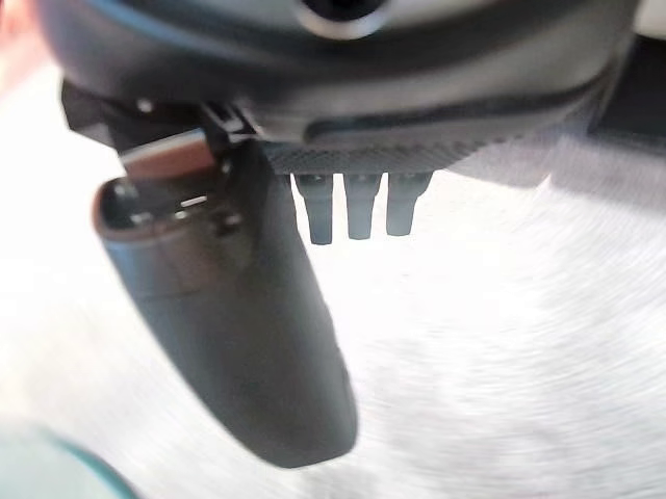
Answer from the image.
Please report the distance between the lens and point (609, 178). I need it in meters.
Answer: Point (609, 178) has a depth from the camera of 0.521m.
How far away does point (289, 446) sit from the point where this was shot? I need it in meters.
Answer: Point (289, 446) sits 0.083m from the camera.
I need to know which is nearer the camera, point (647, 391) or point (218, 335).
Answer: Measured from the camera, the closer of point (647, 391) and point (218, 335) is point (218, 335).
